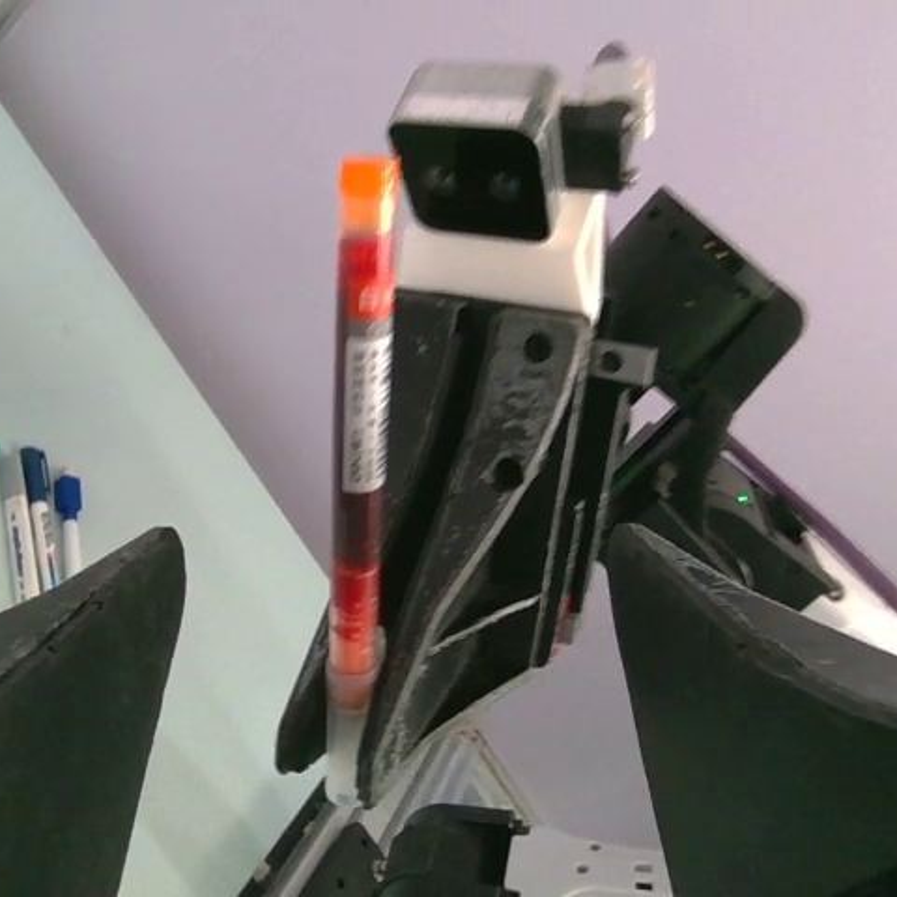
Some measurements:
Q: In a Ken Burns effect going from the white pen at (x=10, y=471) to the printed label at (x=367, y=350), does the view drift right or left?
A) right
B) left
A: A) right
Q: Should a hand pushing the white pen at (x=10, y=471) toward the gripper rest on its right side, camera's view?
A) yes
B) no
A: B) no
Q: With view-space z negative in front of the camera, would the printed label at (x=367, y=350) or the white pen at (x=10, y=471) have a z of greater magnitude? Select the printed label at (x=367, y=350) or the white pen at (x=10, y=471).
A) the white pen
B) the printed label
A: A) the white pen
